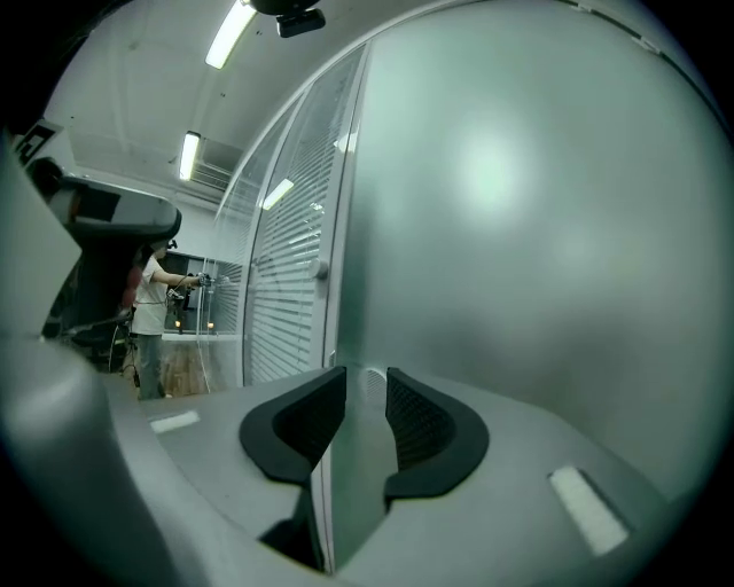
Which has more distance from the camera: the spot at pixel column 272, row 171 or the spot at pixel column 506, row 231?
the spot at pixel column 272, row 171
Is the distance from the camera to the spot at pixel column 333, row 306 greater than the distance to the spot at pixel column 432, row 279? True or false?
true
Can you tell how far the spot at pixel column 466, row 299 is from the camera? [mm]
155 mm
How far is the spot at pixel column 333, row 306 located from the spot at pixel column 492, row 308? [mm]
193 mm
